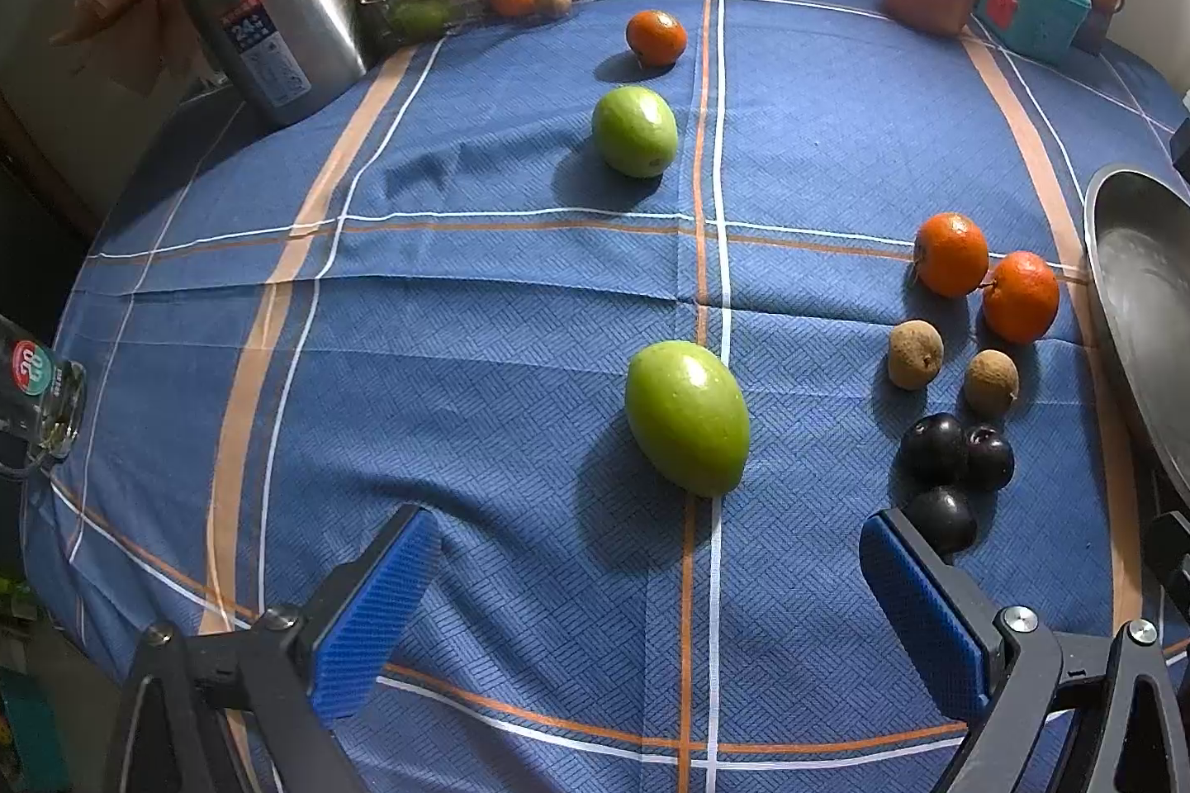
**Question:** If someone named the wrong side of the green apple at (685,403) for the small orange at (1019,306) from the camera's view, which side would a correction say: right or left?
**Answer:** right

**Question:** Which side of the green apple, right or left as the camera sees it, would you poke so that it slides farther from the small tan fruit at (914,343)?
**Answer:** right

